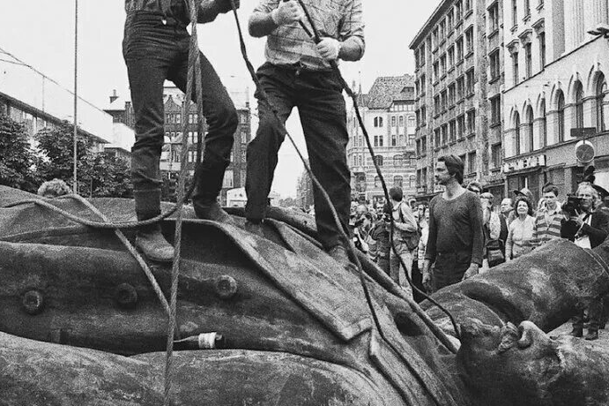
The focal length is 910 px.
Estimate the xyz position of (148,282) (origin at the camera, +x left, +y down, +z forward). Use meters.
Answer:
(0.74, 0.38, 4.31)

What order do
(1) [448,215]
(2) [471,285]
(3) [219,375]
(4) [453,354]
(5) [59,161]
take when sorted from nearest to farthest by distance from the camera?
(3) [219,375]
(4) [453,354]
(2) [471,285]
(1) [448,215]
(5) [59,161]

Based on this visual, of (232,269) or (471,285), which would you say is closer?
(232,269)

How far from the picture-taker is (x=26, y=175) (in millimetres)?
36605

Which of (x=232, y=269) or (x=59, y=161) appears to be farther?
(x=59, y=161)

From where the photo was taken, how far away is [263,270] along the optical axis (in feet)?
14.2

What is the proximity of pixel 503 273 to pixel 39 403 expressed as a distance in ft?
10.1

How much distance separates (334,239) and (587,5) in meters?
39.1

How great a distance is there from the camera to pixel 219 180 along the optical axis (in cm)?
498

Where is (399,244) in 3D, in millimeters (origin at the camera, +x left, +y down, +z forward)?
(-1430, 615, 13818)

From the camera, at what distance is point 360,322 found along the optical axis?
14.1 ft

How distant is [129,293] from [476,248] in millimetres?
5832

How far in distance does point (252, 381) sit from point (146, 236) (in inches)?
42.0

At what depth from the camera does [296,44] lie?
5.21 meters

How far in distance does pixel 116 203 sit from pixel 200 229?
51.0 inches

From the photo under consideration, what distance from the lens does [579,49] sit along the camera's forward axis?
4180cm

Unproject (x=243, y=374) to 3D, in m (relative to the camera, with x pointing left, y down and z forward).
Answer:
(0.25, 0.71, 3.79)

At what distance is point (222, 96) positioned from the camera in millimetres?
4924

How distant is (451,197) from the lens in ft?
32.2

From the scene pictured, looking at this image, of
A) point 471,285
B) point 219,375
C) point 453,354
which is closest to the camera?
point 219,375

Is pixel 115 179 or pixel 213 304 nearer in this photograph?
pixel 213 304

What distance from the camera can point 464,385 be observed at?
14.5 feet

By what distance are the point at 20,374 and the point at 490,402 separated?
213cm
